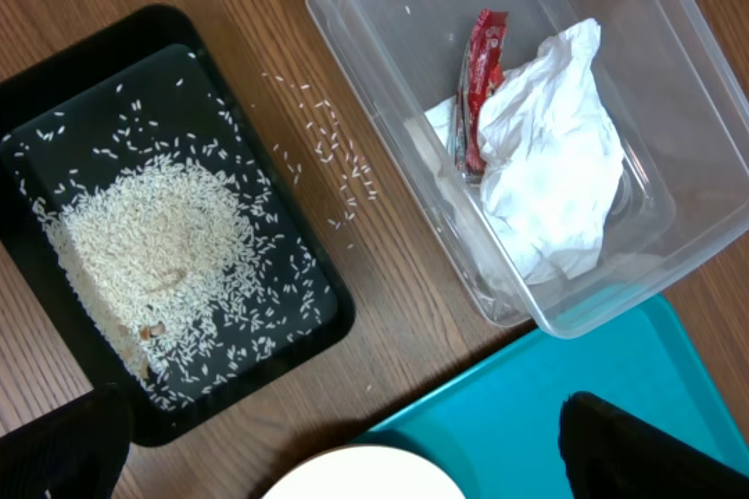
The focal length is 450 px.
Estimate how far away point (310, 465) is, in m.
0.334
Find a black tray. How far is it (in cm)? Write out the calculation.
Pixel: (147, 50)
Edges: (50, 58), (250, 392)
Span in the image = √((250 - 50)² + (392 - 58)²) = 389 px
Real span ≈ 28.7 cm
Distance from the camera = focal length · real span / span in the image = 450 · 28.7 / 389 = 33.2 cm
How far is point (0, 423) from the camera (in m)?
0.333
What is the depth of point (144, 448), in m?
0.345
